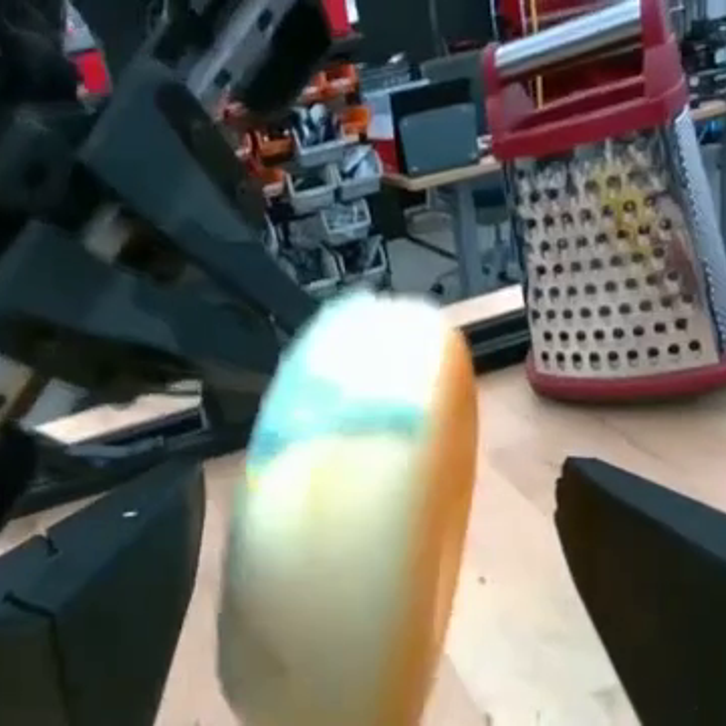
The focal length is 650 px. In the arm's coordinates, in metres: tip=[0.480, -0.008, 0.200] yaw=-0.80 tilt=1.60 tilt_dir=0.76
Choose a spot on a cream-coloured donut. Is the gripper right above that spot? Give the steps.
Cream-coloured donut: at (347, 525)
Spot straight below the gripper: (377, 479)
Offset right in the image ~ -0.005 m
Offset up in the image ~ -0.028 m
Image right, in the arm's axes = (cos(yaw), sin(yaw)) = (cos(-0.80), sin(-0.80)) = (0.697, -0.717)
Image up, in the arm's axes = (-sin(yaw), cos(yaw)) = (0.717, 0.697)
Move = offset right * image right + offset up * image up = -0.005 * (0.697, -0.717) + (-0.028) * (0.717, 0.697) = (-0.024, -0.016) m
New position = tip + move = (0.480, -0.008) + (-0.024, -0.016) = (0.456, -0.024) m
Distance to move = sqrt((-0.024)**2 + (-0.016)**2) = 0.029 m
Lined up (within 0.02 m)? 0.029 >= 0.02, so no
